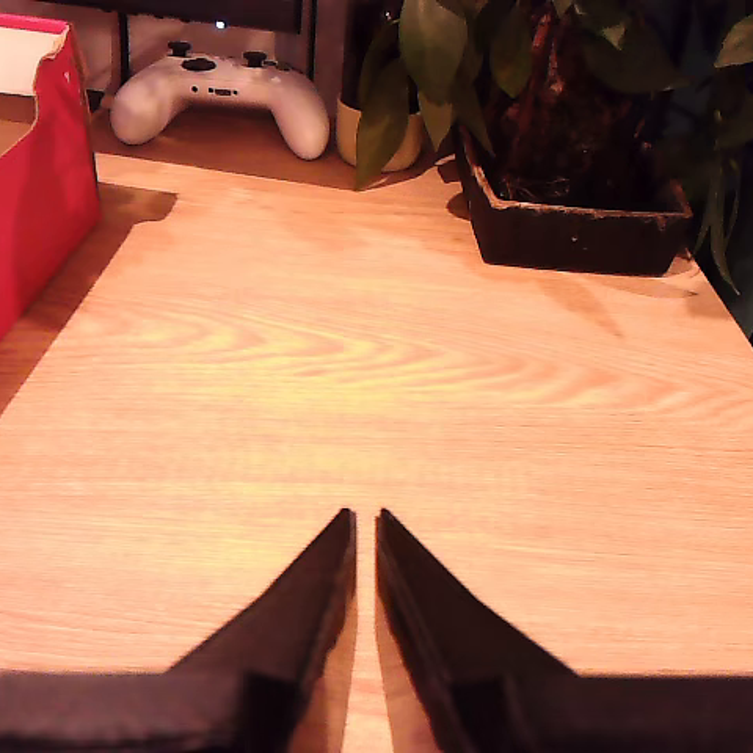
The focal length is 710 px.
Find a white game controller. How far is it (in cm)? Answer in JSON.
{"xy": [178, 82], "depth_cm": 52.3}
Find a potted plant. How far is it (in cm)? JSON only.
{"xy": [554, 90], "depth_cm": 44.3}
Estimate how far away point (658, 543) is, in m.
0.277
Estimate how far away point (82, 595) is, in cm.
24.0
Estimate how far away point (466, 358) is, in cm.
36.0
